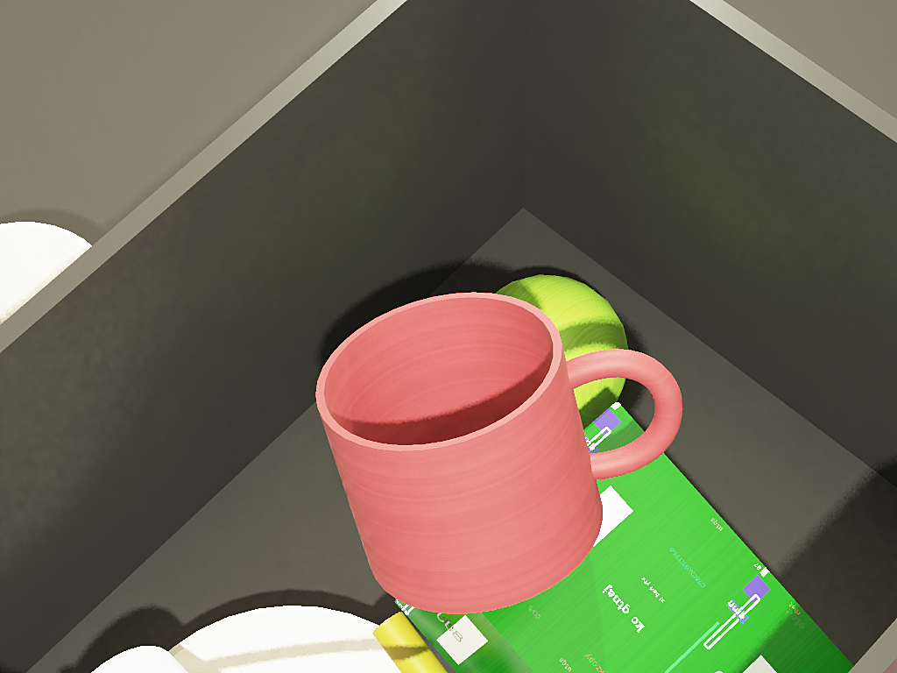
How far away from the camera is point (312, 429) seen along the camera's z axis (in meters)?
1.073

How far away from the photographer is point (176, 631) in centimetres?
102.6

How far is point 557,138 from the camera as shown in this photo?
3.483ft

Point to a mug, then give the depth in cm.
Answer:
(491,481), 84.9 cm

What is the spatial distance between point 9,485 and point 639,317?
318 millimetres

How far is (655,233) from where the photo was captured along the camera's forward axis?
1.057m

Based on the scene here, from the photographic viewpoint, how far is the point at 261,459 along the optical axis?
106.6 cm

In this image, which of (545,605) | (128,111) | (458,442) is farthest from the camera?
(128,111)

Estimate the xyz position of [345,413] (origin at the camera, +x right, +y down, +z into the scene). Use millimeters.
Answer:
(-37, 28, 900)

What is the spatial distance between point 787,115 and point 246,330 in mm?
229

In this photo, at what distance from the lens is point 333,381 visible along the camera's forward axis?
35.04 inches

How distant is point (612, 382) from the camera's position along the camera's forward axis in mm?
1033

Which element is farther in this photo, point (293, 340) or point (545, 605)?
point (293, 340)

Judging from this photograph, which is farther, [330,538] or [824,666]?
[330,538]

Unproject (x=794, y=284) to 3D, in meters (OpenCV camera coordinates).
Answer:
(0.139, -0.021, 1.002)

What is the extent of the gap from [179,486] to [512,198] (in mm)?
207

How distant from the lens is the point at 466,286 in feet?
3.640

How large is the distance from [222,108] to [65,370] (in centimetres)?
30.4
